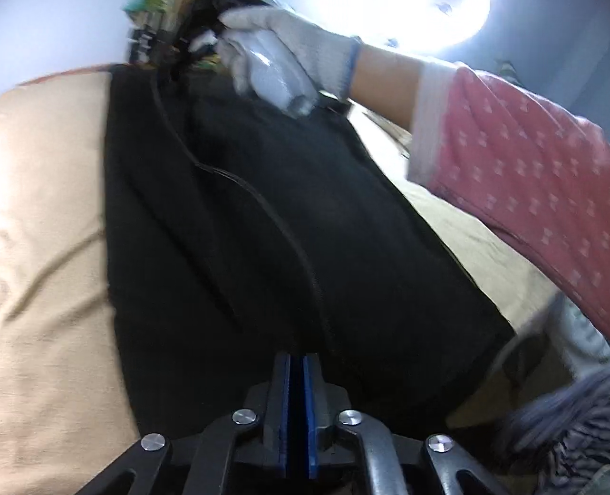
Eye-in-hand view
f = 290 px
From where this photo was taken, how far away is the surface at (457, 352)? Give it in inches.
Close to 8.0 in.

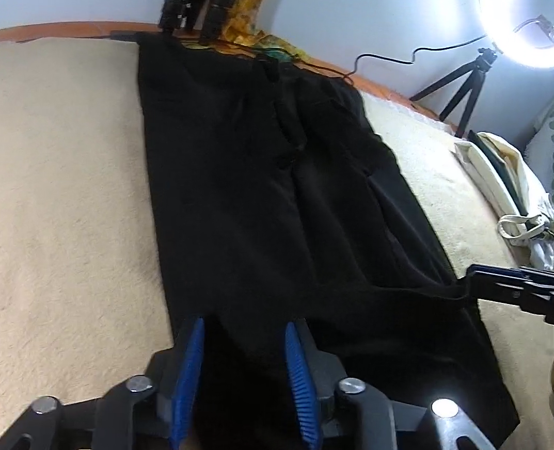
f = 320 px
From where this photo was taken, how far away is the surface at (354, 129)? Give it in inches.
Close to 10.1 in.

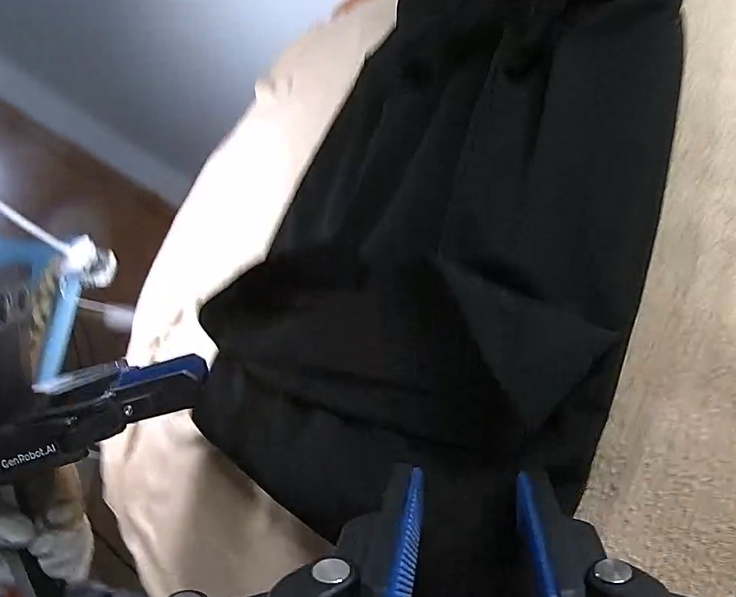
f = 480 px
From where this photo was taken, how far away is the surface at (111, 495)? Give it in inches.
Close to 14.1 in.

